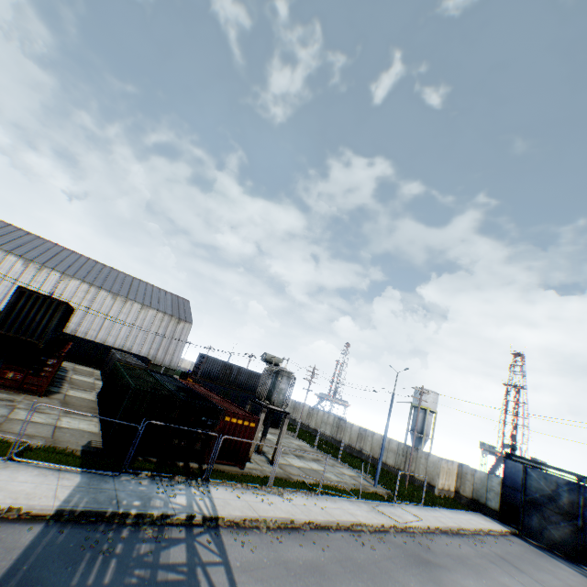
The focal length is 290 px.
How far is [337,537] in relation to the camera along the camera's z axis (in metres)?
13.3

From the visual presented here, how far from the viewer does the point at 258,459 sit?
21.2 metres

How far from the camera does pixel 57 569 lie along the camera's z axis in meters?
6.91

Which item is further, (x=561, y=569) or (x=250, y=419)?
(x=561, y=569)

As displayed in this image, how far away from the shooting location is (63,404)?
62.1 ft

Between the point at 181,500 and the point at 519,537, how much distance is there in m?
29.3

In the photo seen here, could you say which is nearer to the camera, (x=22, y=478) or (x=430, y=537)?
(x=22, y=478)

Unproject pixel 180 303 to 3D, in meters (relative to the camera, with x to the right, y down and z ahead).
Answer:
(-25.64, 2.18, 66.44)

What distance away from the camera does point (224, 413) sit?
17344 millimetres

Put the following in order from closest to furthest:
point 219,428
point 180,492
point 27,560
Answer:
point 27,560 → point 180,492 → point 219,428

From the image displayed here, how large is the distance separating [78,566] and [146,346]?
51.4m

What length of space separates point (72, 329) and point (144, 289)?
54.0ft

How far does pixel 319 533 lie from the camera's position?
13.2 meters

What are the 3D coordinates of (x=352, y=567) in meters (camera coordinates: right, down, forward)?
(2.28, 10.53, 11.29)

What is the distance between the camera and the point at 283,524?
12891 mm

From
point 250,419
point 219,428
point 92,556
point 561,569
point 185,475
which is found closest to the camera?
point 92,556

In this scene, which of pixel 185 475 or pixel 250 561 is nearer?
pixel 250 561

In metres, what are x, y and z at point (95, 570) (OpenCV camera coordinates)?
(-4.88, 6.82, 7.24)

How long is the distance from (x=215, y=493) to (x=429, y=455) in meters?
26.7

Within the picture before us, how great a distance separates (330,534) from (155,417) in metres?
10.2

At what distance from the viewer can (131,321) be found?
53312 mm

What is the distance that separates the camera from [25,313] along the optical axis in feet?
57.1

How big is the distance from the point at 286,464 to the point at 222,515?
11793 millimetres
